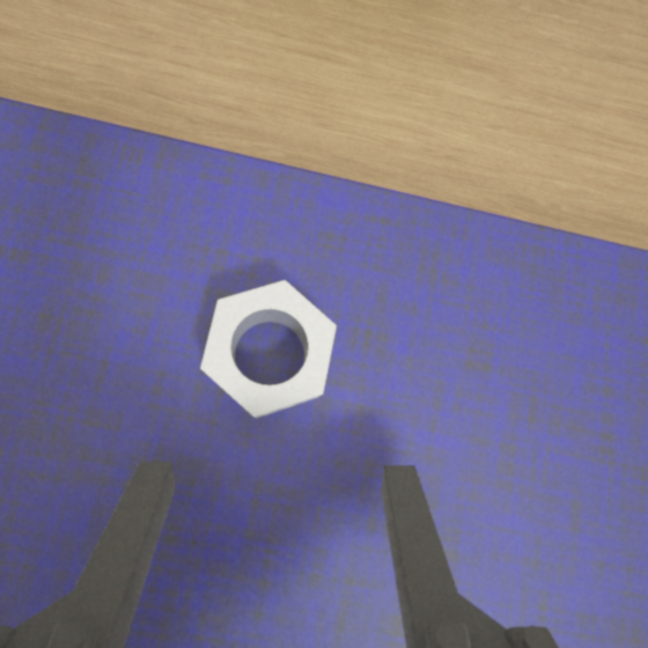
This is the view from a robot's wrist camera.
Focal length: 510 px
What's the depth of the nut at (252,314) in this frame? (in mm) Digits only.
137
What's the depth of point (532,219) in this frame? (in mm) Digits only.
1090
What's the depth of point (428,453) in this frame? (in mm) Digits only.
149
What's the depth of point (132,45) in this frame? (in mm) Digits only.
1073
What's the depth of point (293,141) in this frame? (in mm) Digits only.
1067
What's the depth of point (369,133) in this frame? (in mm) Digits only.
1090
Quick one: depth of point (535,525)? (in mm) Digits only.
148
